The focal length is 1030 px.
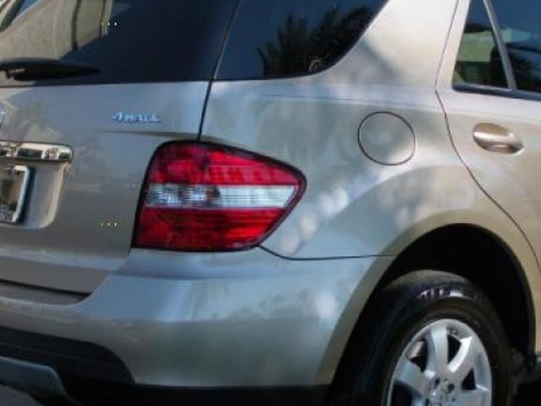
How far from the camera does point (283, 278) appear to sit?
2822 millimetres

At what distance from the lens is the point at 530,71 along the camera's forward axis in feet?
12.2

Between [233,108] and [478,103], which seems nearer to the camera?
[233,108]

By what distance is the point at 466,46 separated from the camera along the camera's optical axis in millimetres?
3468

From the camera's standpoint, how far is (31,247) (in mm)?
3153

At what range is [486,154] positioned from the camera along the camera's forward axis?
3342 mm

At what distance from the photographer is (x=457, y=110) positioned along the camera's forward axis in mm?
3308

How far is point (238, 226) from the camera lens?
9.28 ft

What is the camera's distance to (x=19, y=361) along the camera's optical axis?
3042mm

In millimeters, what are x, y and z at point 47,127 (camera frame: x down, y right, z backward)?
(-227, -662, -3142)

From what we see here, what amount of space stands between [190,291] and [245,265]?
161 mm

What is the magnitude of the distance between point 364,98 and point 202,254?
697mm

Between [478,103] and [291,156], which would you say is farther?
[478,103]

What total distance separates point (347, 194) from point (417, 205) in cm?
26

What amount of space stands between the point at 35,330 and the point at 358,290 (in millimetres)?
924

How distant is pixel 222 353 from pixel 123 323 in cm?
28

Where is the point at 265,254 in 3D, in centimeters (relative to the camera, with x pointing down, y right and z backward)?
(14, -1, -282)

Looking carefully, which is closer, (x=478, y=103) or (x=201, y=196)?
(x=201, y=196)

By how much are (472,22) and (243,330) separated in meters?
1.45

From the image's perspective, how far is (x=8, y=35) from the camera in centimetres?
372

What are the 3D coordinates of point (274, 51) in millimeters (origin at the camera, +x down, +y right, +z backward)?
(-445, 11, -3017)
